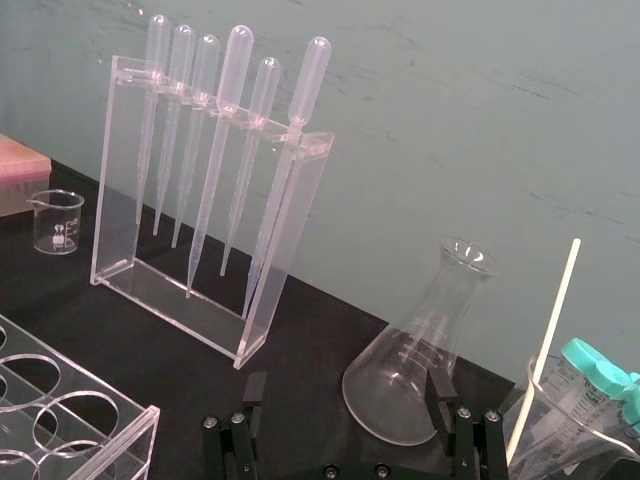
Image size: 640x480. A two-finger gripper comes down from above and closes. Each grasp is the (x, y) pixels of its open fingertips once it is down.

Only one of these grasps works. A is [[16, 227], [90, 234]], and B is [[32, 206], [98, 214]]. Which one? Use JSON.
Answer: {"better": "A", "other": "misses"}

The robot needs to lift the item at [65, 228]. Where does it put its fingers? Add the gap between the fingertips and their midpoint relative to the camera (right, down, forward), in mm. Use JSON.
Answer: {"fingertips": [[13, 225], [94, 229]], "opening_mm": 61, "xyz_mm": [-243, -17, 355]}

